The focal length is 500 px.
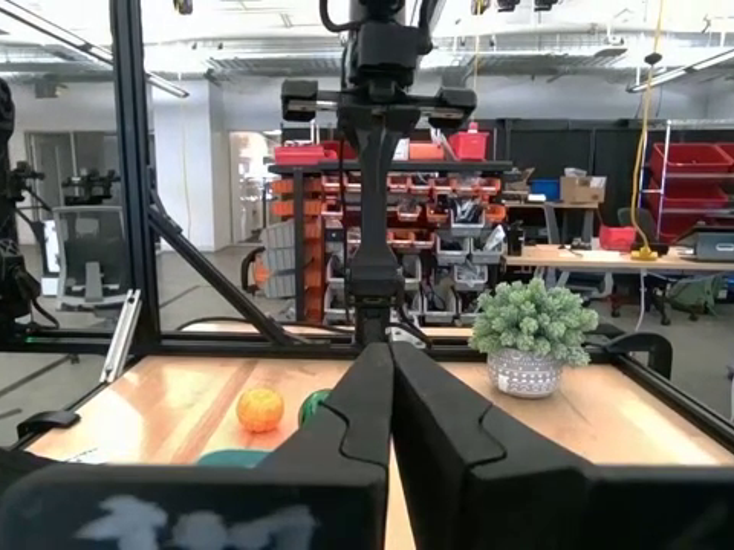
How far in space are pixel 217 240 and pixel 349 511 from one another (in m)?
5.129

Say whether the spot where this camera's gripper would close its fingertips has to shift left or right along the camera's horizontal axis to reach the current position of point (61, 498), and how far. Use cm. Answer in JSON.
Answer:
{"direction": "left", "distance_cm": 2.6}

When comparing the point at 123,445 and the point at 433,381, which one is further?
the point at 123,445

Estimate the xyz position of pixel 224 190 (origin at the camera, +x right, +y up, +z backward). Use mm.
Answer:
(-1450, 858, -4935)

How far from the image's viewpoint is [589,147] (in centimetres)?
374.6

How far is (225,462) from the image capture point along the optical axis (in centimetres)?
37.6

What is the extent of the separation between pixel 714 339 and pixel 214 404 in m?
3.647

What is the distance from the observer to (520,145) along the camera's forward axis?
376.6 centimetres

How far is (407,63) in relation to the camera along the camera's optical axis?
0.429m

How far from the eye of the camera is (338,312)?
99.47 inches

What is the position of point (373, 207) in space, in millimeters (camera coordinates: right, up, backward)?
(9, 101, -740)

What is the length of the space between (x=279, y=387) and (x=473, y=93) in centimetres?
42.7

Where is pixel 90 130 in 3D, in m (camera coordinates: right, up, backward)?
(-2.483, 1.299, -4.296)

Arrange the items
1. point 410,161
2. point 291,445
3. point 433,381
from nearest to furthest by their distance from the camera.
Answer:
point 291,445 < point 433,381 < point 410,161

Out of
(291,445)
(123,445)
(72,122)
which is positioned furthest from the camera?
(72,122)

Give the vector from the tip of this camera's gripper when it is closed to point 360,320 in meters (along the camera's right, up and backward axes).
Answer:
(-0.016, -0.050, -0.654)

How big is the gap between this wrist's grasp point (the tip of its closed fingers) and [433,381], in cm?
2.7

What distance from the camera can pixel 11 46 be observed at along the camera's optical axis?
4161mm

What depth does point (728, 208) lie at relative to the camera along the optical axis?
365.4 cm

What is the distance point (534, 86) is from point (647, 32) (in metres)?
1.028

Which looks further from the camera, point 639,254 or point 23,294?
point 639,254

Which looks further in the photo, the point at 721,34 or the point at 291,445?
the point at 721,34

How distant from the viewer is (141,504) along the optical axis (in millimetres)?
34

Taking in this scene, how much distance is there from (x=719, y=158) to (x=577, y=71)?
142.2cm

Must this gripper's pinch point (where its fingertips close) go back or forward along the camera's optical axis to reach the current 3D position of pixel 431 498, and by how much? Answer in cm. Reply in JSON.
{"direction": "back", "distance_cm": 3.7}

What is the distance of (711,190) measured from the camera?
3678mm

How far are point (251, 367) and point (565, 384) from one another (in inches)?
17.17
